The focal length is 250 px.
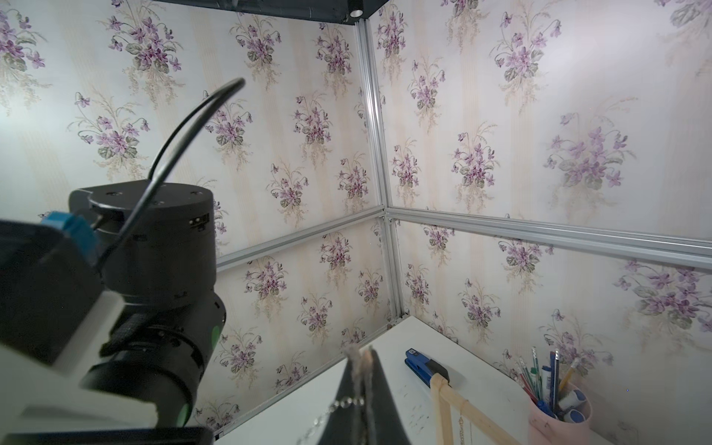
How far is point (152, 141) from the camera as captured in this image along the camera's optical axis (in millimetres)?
545

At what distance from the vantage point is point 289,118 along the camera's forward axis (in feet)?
2.293

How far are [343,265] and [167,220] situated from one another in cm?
72.6

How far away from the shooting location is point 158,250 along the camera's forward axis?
0.139m

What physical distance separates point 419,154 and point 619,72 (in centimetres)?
41.5

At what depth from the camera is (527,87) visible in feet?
1.602

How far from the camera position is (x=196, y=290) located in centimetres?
16.1

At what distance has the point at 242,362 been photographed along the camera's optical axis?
2.299 ft

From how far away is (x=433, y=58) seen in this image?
63.1 centimetres

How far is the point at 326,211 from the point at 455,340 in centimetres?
55.3

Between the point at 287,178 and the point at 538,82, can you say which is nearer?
the point at 538,82

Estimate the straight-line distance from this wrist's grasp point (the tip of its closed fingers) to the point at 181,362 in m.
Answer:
0.118

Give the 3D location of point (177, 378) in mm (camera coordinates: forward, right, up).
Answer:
(139, -101, -82)

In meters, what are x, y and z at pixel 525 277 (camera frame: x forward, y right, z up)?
(0.573, 0.382, -0.122)

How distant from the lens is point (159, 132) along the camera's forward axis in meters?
0.551

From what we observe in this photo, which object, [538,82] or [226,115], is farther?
[226,115]

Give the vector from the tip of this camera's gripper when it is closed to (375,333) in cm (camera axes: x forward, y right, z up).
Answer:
(84.5, 6.3, -34.6)

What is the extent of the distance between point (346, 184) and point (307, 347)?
1.675 ft

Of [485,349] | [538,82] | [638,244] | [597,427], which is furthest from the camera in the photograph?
[485,349]

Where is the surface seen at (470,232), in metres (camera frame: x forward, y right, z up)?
(0.660, 0.295, -0.028)

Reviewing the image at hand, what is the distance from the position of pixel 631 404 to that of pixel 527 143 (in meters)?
0.492

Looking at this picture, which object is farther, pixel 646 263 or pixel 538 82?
pixel 538 82

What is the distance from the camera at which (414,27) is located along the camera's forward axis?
25.71 inches

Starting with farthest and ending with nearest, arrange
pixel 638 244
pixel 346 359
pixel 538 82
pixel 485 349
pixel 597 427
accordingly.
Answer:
pixel 346 359
pixel 485 349
pixel 597 427
pixel 538 82
pixel 638 244

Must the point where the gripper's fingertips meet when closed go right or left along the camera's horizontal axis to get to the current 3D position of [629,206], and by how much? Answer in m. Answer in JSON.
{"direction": "right", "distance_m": 0.443}

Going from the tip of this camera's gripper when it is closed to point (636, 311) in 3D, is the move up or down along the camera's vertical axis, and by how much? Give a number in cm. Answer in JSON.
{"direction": "down", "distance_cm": 9.5}

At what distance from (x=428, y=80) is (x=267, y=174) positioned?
490mm
